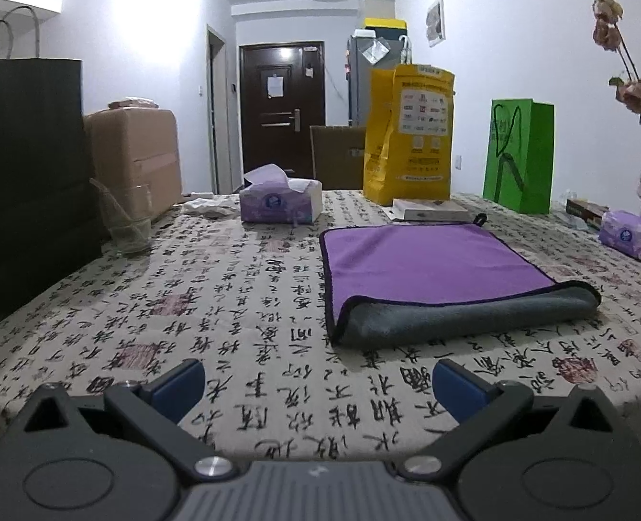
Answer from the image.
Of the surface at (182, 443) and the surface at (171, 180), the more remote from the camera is the surface at (171, 180).
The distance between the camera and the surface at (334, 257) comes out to 455 millimetres.
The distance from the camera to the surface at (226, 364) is 265 millimetres.
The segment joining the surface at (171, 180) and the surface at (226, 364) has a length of 599 millimetres.
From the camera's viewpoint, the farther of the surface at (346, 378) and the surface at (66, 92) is the surface at (66, 92).
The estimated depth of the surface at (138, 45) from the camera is 2363 millimetres.
